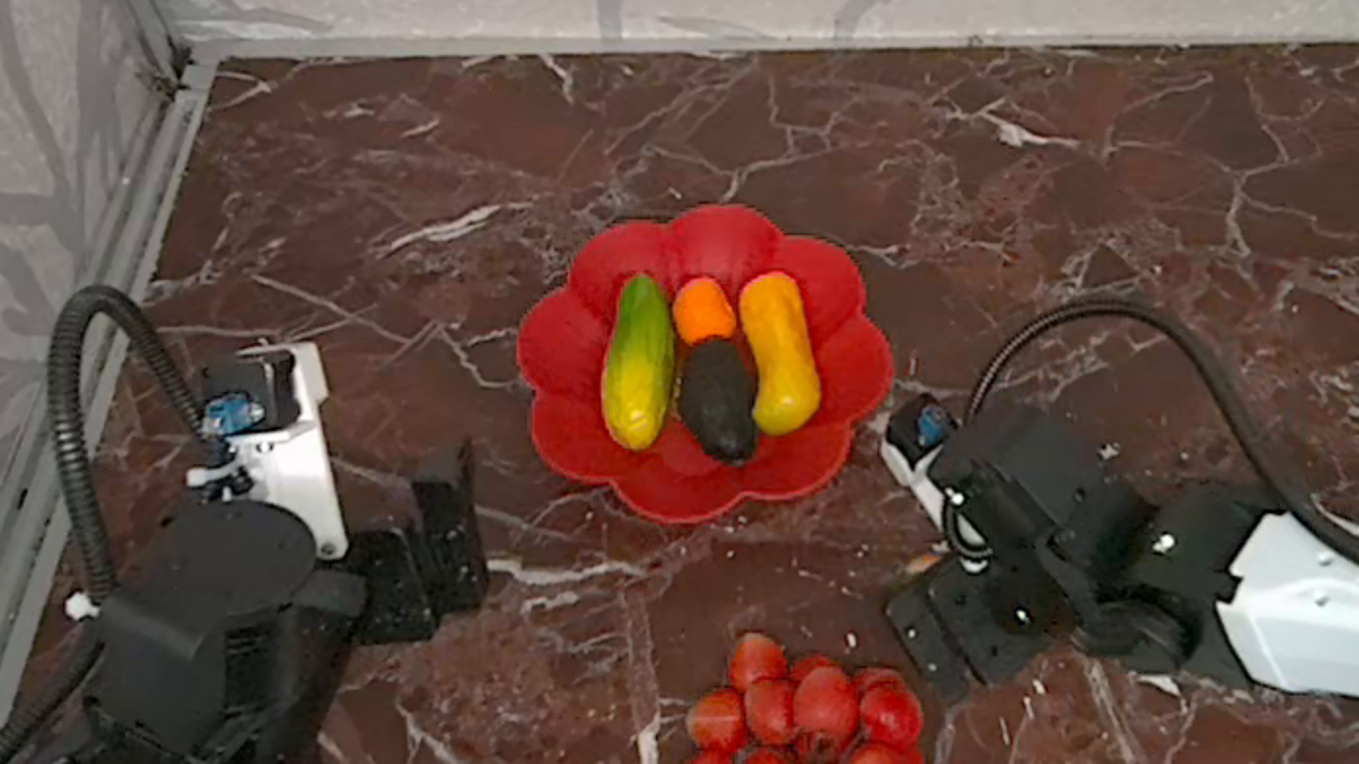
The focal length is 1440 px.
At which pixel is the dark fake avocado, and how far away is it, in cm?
(719, 384), 97.8 cm
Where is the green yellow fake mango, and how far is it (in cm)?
(637, 351), 100.5 cm
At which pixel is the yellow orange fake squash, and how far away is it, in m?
(790, 392), 0.980 m
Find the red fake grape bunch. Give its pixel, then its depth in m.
(792, 751), 0.840 m
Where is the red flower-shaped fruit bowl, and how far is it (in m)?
(561, 351), 1.014 m
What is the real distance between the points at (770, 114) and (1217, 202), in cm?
36.5
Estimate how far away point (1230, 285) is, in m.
1.087
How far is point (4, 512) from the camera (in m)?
1.019
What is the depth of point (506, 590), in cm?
93.2
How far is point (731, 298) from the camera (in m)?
1.039
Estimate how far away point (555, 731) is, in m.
0.873
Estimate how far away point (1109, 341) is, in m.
1.056
